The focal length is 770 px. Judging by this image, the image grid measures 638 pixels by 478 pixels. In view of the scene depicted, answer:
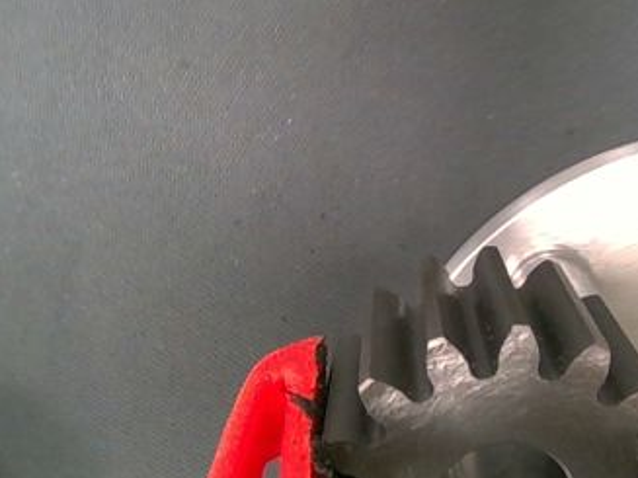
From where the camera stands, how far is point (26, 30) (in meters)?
0.14

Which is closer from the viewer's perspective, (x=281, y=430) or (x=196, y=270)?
(x=281, y=430)

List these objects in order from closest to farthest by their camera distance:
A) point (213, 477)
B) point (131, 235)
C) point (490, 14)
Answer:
1. point (213, 477)
2. point (490, 14)
3. point (131, 235)

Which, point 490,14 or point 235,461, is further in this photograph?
point 490,14

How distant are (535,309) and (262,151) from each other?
0.07 m

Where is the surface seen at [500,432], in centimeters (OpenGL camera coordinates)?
(1.9, -2.0, -7.9)

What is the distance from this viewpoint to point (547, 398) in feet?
0.25

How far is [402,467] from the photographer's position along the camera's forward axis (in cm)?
8.1

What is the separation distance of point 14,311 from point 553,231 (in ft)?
0.36

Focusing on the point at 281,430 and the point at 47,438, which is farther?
the point at 47,438

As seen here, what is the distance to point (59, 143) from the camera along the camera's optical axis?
0.15 m

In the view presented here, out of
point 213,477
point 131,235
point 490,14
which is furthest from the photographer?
point 131,235

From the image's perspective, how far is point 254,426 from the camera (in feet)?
0.27

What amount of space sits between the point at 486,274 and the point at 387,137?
0.06 m

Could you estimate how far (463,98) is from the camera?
5.53 inches

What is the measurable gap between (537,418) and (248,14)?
9.2 cm

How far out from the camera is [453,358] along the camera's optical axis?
77 millimetres

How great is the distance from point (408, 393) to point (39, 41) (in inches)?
4.03

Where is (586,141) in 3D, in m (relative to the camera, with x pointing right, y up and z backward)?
(0.051, 0.019, -0.141)

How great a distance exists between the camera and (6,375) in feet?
0.55

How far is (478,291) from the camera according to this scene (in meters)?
0.09

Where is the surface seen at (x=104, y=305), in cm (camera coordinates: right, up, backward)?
(-4.3, -1.3, -16.1)

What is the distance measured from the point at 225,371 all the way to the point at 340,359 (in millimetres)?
76
